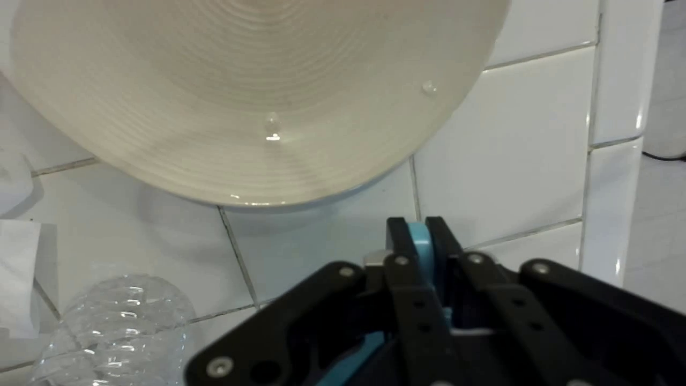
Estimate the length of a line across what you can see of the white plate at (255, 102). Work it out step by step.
Physical size ~ 18.2 cm
Opposite edges: (30, 102), (459, 102)
Apparent size = 459 - 30 = 429 px
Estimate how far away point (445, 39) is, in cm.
17.9
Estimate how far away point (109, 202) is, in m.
0.209
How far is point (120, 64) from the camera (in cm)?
17.3
